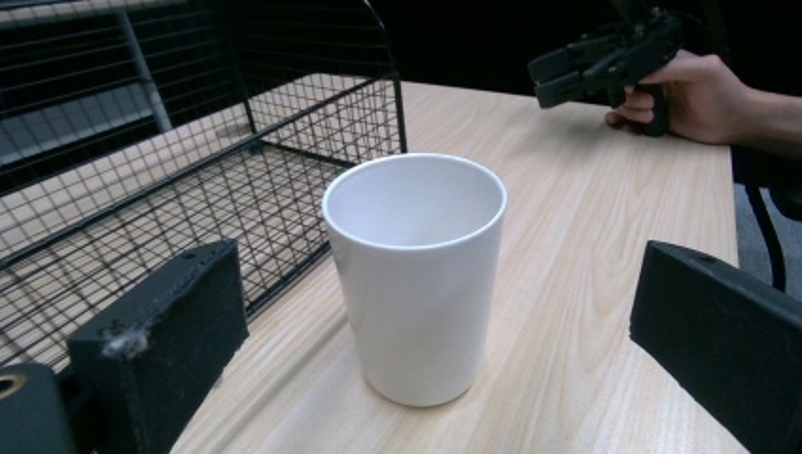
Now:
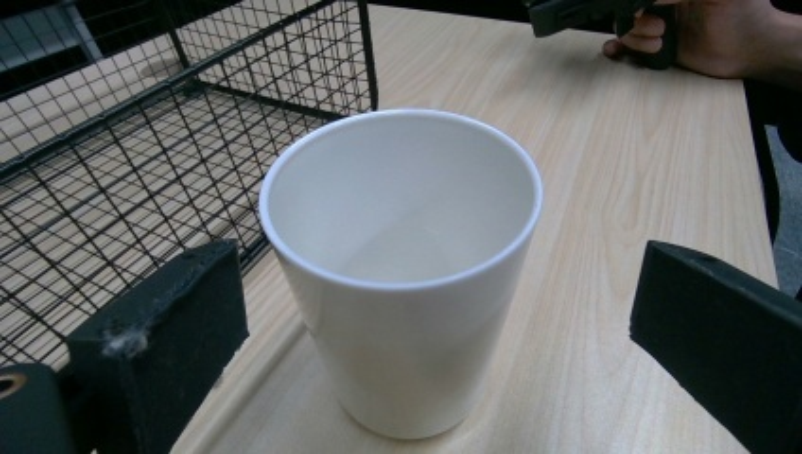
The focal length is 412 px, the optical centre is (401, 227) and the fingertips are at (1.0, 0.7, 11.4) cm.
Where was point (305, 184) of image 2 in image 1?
[348, 202]
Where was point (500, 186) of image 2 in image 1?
[486, 205]
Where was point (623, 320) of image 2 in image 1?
[602, 331]
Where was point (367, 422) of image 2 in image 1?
[386, 392]
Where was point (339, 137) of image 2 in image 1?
[375, 171]
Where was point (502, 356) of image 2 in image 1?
[496, 352]
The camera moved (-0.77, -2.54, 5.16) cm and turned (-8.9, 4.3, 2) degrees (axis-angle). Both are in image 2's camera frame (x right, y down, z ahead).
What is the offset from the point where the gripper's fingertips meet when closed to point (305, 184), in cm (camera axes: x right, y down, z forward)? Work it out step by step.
Match in image 1: (348, 202)
Lens distortion: small
With the camera's turn undone = (348, 202) rotated by (8.9, -4.3, -2) degrees = (313, 138)
Shift in y = 138 − 184 = -46 px
Pixels from centre = 138 − 227 = -89 px
Depth = (focal length × move down − pixels from centre × move ahead) ÷ shift = (412 × (-2.54) − (-89) × 5.16) ÷ (-46) = (-1046.48 − (-459.24)) ÷ (-46) = -587.24 ÷ (-46) = 12.8 cm
Right of the camera = (x − centre x) × depth ÷ focal length = (305 − 401) × 12.8 ÷ 412 = -3.0 cm
Down from the camera = (y − centre y) × depth ÷ focal length = (184 − 227) × 12.8 ÷ 412 = -1.3 cm
Offset = (right, down, depth) − fingertips = (-3.0, -1.3, 12.8) − (1.0, 0.7, 11.4) = (-4.0, -2.0, 1.4) cm
Would closing now pinch that exact spot? no
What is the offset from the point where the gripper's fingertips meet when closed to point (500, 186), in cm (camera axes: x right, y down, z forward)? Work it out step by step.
Match in image 1: (486, 205)
Lens distortion: small
With the camera's turn undone = (486, 205) rotated by (8.9, -4.3, -2) degrees = (454, 138)
Shift in y = 138 − 186 = -48 px
Pixels from centre = 138 − 227 = -89 px
Depth = (focal length × move down − pixels from centre × move ahead) ÷ shift = (412 × (-2.54) − (-89) × 5.16) ÷ (-48) = (-1046.48 − (-459.24)) ÷ (-48) = -587.24 ÷ (-48) = 12.2 cm
Right of the camera = (x − centre x) × depth ÷ focal length = (500 − 401) × 12.2 ÷ 412 = 2.9 cm
Down from the camera = (y − centre y) × depth ÷ focal length = (186 − 227) × 12.2 ÷ 412 = -1.2 cm
Offset = (right, down, depth) − fingertips = (2.9, -1.2, 12.2) − (1.0, 0.7, 11.4) = (1.9, -1.9, 0.8) cm
Would closing now pinch that exact spot? maybe
